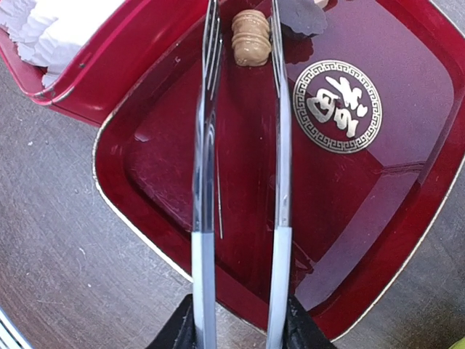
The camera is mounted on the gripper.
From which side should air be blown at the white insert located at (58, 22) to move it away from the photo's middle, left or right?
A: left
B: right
B
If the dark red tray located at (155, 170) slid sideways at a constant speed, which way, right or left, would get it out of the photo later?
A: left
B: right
B
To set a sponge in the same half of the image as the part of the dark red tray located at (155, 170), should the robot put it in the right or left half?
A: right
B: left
B
